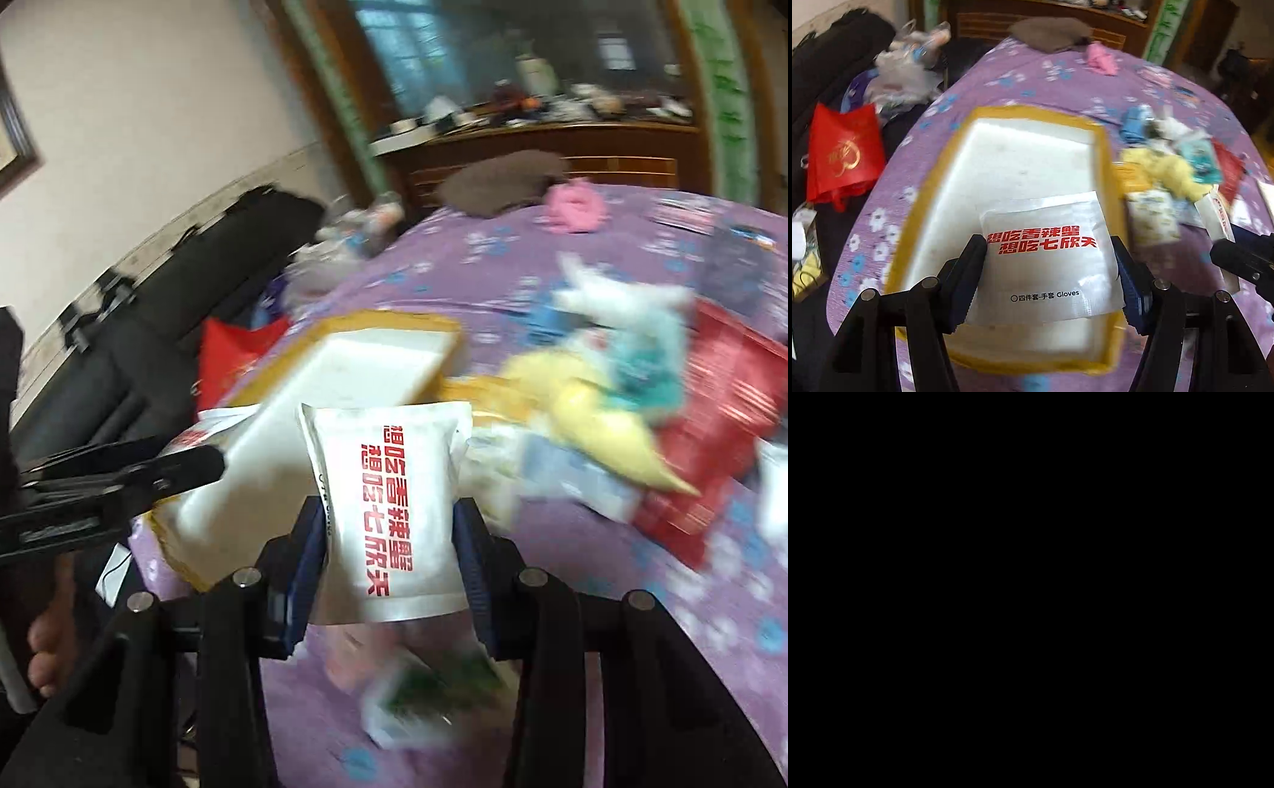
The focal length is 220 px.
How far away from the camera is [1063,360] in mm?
156

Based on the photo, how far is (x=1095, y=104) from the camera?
0.389 meters

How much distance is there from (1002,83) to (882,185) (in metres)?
0.279

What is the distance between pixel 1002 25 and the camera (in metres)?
0.967

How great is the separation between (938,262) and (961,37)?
54.07 inches

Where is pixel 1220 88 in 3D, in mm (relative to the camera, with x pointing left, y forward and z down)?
(-2727, 2125, -1557)

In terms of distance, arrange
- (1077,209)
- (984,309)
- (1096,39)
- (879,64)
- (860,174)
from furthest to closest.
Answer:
1. (1096,39)
2. (879,64)
3. (860,174)
4. (1077,209)
5. (984,309)

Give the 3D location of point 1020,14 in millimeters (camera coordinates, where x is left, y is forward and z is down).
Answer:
(80, 902, -956)

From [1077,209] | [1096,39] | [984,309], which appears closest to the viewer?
[984,309]

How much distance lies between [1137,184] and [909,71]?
3.004ft

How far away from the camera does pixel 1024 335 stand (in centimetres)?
16.8

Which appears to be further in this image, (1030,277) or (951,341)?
(951,341)

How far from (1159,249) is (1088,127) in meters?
0.186

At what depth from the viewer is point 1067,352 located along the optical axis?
0.162 meters

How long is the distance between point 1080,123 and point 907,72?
811mm

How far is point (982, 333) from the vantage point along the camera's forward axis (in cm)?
16.5

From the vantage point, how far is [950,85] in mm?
889

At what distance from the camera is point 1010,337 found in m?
0.166

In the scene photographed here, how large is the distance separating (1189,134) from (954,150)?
343 millimetres

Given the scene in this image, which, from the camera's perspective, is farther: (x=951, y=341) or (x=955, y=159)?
(x=955, y=159)

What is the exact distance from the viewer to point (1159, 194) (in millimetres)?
242

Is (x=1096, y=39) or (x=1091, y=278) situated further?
(x=1096, y=39)

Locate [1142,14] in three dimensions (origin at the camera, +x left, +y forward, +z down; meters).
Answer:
(-0.579, 0.802, -0.976)
